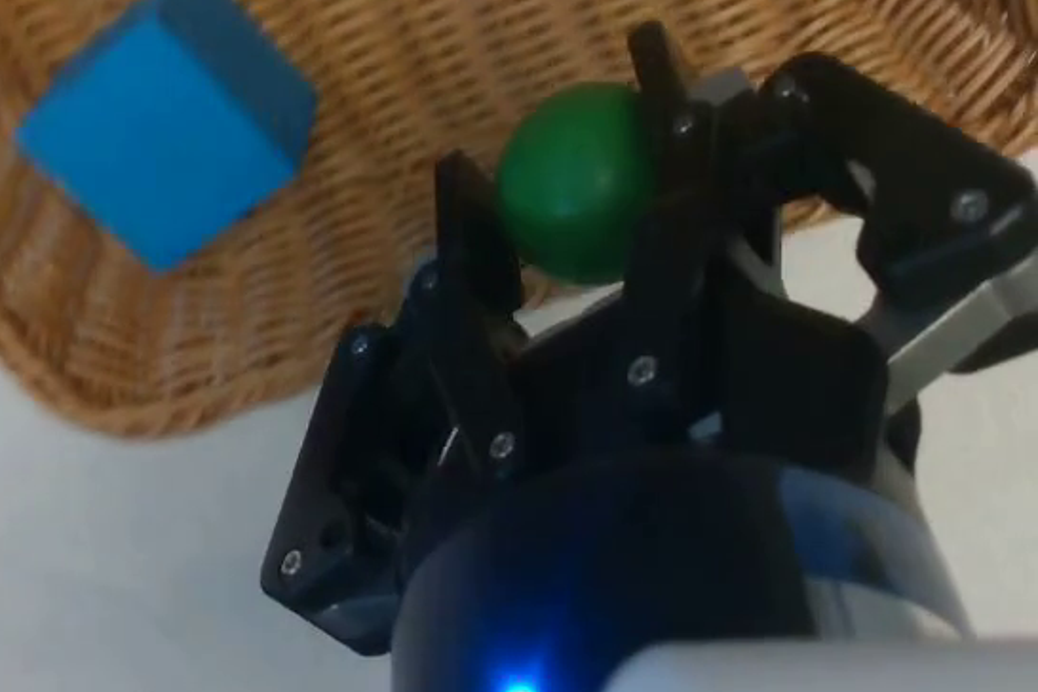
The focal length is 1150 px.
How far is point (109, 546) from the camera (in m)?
0.440
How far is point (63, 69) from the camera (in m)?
0.321
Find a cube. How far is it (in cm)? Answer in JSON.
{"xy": [168, 111], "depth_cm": 27.7}
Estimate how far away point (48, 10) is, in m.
0.318
